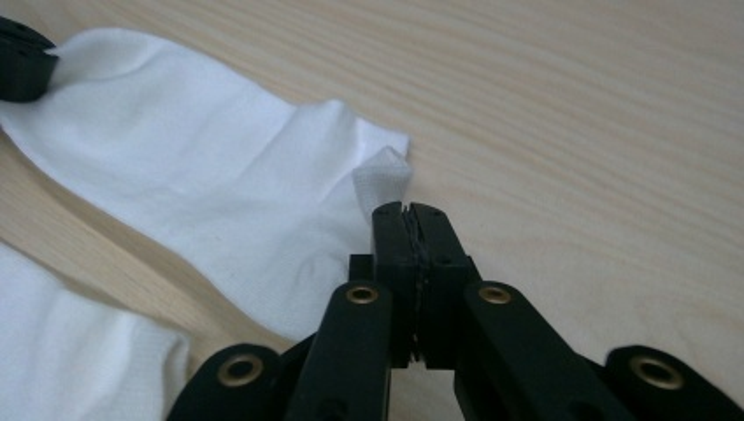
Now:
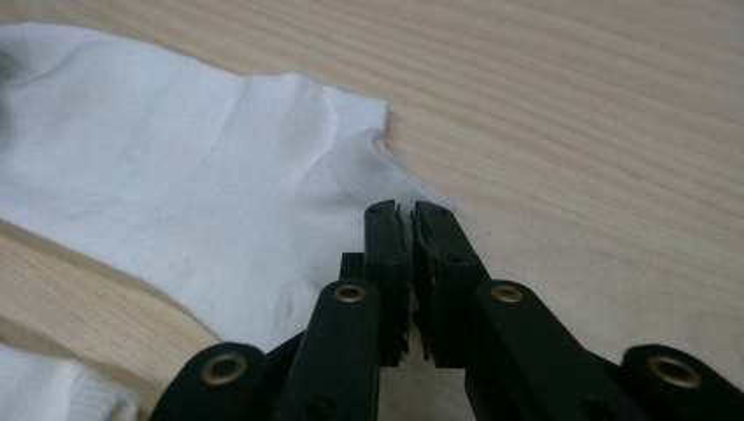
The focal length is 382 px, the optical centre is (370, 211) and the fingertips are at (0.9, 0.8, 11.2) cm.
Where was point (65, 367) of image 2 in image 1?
[124, 317]
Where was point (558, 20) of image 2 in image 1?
[544, 53]
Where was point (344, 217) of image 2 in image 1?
[360, 218]
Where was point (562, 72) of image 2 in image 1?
[545, 97]
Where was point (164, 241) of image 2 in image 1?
[200, 220]
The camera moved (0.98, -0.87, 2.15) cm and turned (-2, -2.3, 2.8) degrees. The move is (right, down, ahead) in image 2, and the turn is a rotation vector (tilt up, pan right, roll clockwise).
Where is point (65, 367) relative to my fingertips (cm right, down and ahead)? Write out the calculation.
Match in image 1: (124, 317)
Lens distortion: small
With the camera's turn undone = (124, 317) rotated by (2, 2.3, -2.8) degrees = (152, 311)
Parallax in x = 152 − 65 = 87 px
Pixels from centre = 152 − 370 = -218 px
Depth = (focal length × move right − pixels from centre × move ahead) ÷ parallax = (382 × 0.98 − (-218) × 2.15) ÷ 87 = (374.36 − (-468.7)) ÷ 87 = 843.06 ÷ 87 = 9.7 cm
Right of the camera = (x − centre x) × depth ÷ focal length = (65 − 370) × 9.7 ÷ 382 = -7.7 cm
Down from the camera = (y − centre y) × depth ÷ focal length = (367 − 211) × 9.7 ÷ 382 = 4.0 cm
Offset = (right, down, depth) − fingertips = (-7.7, 4.0, 9.7) − (0.9, 0.8, 11.2) = (-8.6, 3.2, -1.5) cm
Between the fingers? no
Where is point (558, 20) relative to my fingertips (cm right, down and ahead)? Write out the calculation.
Match in image 1: (544, 53)
Lens distortion: small
With the camera's turn undone = (544, 53) rotated by (2, 2.3, -2.8) degrees = (557, 25)
Parallax in y = 25 − 20 = 5 px, too small to triangulate
Estimated depth ≈ 16.2 cm
Right of the camera ≈ 8.1 cm
Down from the camera ≈ -8.2 cm
Offset = (right, down, depth) − fingertips = (8.1, -8.2, 16.2) − (0.9, 0.8, 11.2) = (7.2, -9.0, 5.0) cm
Between the fingers? no
